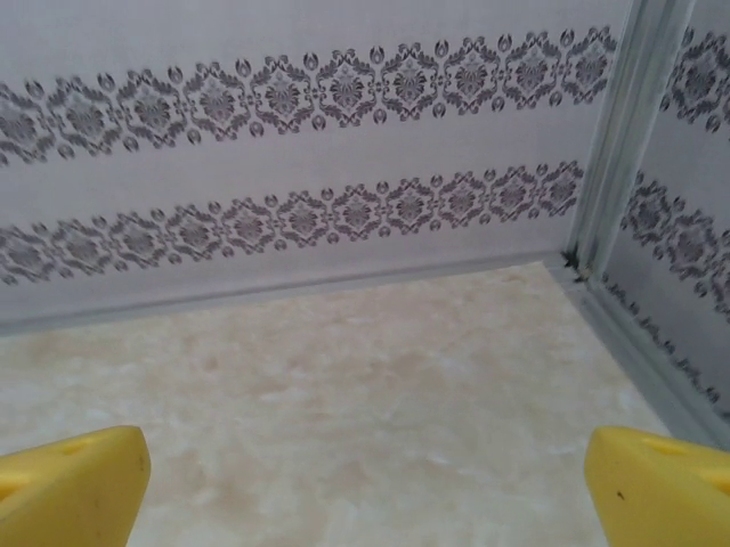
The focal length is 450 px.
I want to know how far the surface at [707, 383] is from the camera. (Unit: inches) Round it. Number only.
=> 15
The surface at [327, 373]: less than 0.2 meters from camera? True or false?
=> False
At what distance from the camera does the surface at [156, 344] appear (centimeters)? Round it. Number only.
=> 43
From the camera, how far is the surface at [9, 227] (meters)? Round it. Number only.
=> 0.43
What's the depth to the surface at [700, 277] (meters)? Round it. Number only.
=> 0.39
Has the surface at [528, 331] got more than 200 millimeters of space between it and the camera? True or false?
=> True
